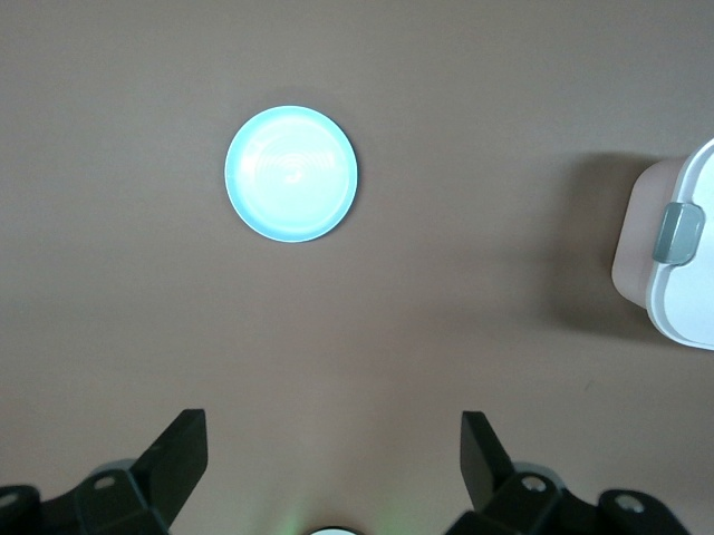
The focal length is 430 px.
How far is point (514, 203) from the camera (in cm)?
60.2
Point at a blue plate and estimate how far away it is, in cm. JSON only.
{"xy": [292, 172], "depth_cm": 60.3}
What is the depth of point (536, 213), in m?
0.604
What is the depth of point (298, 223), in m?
0.615
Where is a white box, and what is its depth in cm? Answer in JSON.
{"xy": [682, 278], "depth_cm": 45.9}
